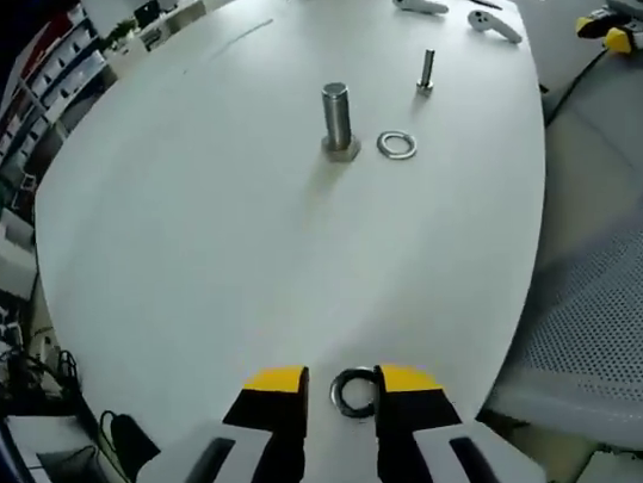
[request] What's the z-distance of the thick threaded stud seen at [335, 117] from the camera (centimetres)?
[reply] 16.7 centimetres.
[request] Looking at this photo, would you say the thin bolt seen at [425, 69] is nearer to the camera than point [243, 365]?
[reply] No.
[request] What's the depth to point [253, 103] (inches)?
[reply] 10.5 inches.
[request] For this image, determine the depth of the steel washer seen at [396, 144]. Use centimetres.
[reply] 21.2 centimetres.
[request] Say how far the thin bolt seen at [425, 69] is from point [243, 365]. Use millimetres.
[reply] 319 millimetres.
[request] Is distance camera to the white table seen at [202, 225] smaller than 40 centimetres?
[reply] Yes.
